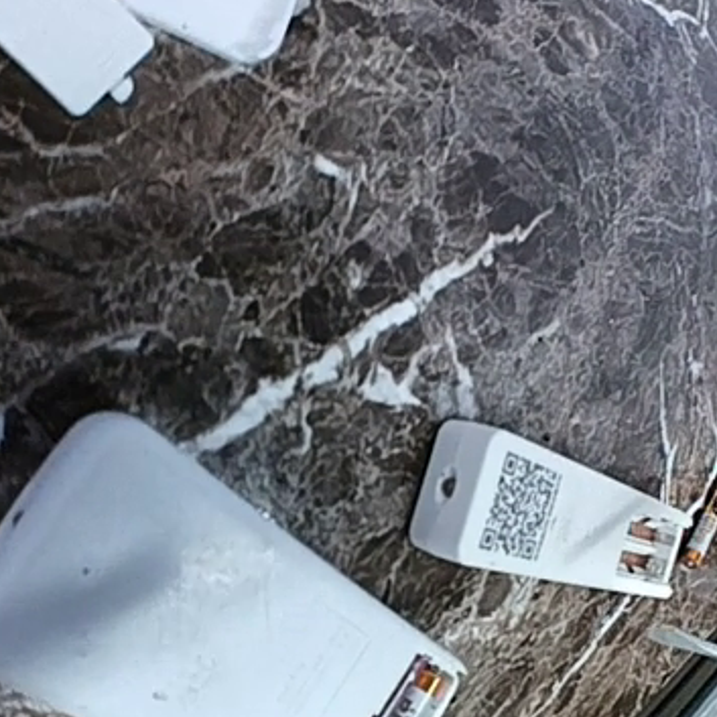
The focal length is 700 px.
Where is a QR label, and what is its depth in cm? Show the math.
Position in the image: (529, 486)
Edges: (507, 556), (534, 464)
Size in pixels = sqrt((534 - 507)^2 + (556 - 464)^2) = 96 px
Actual size: about 2.5 cm
Depth = focal length * actual size / size in pixels = 700 * 2.5 / 96 = 18.2 cm
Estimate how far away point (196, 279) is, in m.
0.139
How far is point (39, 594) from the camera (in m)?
0.112
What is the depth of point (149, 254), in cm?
13.3
